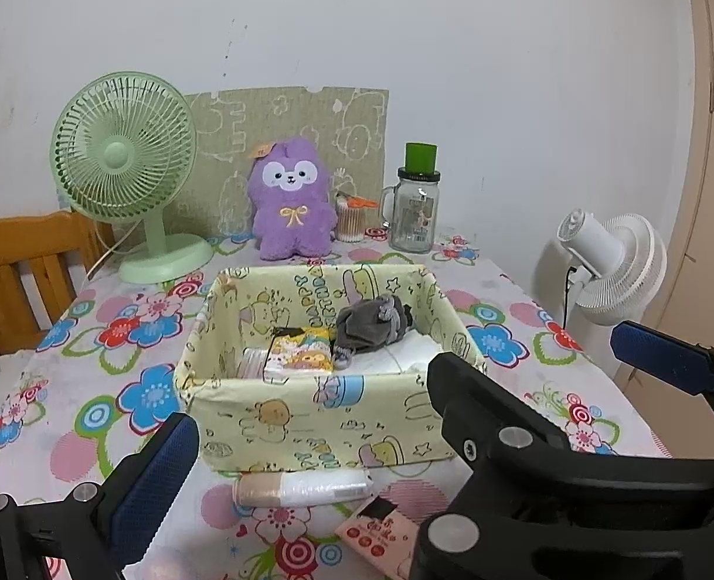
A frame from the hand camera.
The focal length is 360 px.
How far is the green desk fan at 126,168 from me, looking through this camera? Use metres.
Answer:
0.371 meters
which of the purple plush at 291,200 and the beige-and-white roll at 302,487 does the camera see from farther away
Answer:
The purple plush
What is the distance between the spot at 390,325 and the cotton-swab pot at 352,221, measured point to point? Use metres.
Answer:
0.384 meters
